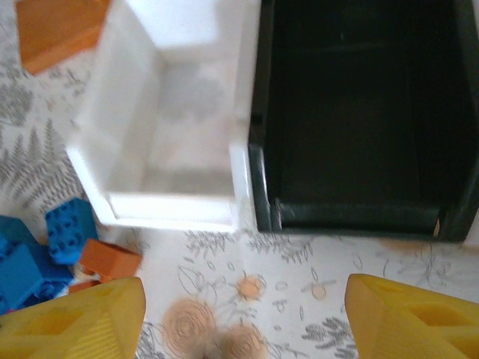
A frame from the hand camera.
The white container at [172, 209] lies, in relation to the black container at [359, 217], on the left side of it in the image.
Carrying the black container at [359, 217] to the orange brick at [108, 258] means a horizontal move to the left in the frame.
